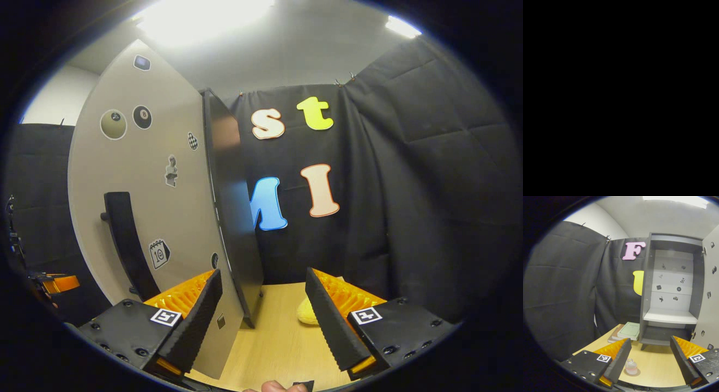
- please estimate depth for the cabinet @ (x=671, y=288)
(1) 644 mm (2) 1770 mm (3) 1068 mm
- 1
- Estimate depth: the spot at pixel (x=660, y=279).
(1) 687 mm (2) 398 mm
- 1
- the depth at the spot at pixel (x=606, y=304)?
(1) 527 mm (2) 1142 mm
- 2
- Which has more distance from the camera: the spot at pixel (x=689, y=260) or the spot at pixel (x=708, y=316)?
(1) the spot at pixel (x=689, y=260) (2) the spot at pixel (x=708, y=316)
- 1
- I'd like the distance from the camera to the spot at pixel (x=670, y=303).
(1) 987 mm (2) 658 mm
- 2
